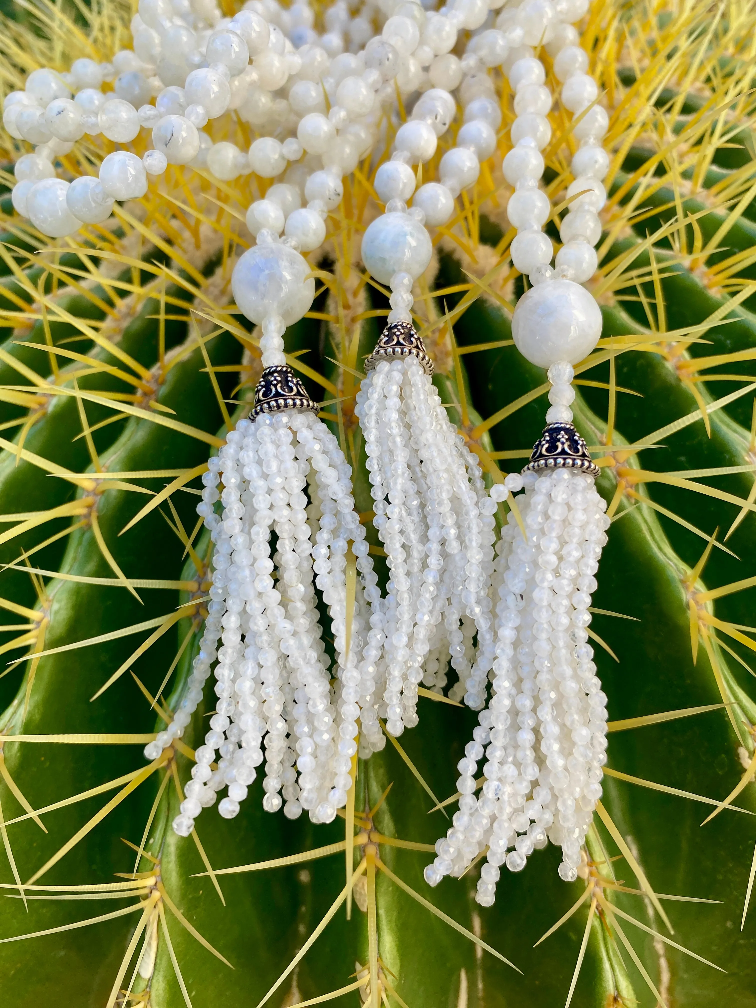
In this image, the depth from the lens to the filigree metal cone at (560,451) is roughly 17.1 cm.
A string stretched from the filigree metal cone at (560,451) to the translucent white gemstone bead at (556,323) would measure 2.1 cm.
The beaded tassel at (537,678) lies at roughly 16.6 cm from the camera.
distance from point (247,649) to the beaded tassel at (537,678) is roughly 4.5 cm
